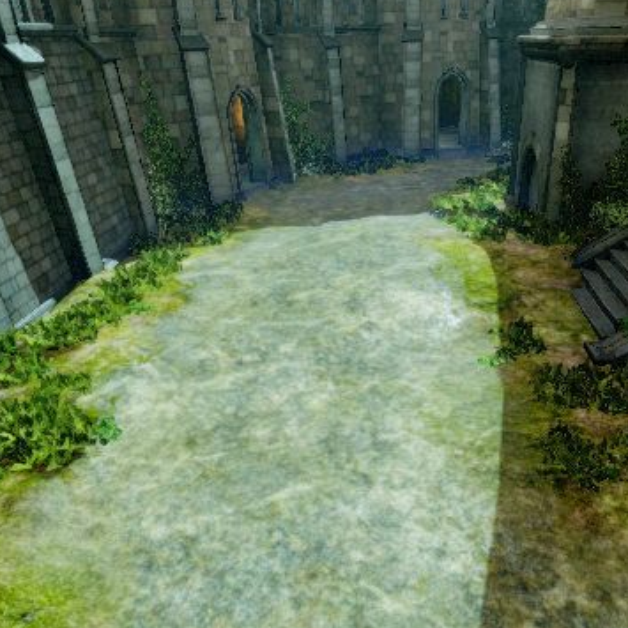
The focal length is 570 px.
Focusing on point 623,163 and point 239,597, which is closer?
point 239,597

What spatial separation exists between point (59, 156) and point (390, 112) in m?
18.8

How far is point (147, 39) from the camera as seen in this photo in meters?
18.9

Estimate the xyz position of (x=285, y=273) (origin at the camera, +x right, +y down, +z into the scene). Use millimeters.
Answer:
(-628, -957, 13498)

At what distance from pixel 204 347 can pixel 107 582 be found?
15.8 ft

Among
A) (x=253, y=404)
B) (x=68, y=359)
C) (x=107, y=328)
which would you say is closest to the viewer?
(x=253, y=404)

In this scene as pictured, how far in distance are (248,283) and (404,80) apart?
59.8ft

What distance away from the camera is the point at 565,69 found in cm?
1344

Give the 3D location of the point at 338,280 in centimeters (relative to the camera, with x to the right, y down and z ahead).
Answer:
(60, -76, 1293)

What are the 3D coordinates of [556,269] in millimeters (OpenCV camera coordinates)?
(5727, -1036, 12927)

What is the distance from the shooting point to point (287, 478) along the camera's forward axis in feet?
25.3

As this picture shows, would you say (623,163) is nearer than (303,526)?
No

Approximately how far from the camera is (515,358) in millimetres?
9972

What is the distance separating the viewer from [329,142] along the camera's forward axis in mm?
26728

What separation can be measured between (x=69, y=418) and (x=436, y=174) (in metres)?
19.4

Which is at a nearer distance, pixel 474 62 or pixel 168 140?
pixel 168 140

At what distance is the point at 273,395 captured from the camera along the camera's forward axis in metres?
9.50

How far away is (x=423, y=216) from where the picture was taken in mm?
18216

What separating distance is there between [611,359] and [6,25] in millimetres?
13678

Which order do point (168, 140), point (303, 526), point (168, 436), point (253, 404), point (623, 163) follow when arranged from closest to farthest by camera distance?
point (303, 526) < point (168, 436) < point (253, 404) < point (623, 163) < point (168, 140)

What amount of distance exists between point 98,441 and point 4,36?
9051 mm

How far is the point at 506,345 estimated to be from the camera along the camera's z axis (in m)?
10.2

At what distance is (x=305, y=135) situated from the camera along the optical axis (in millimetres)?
25970
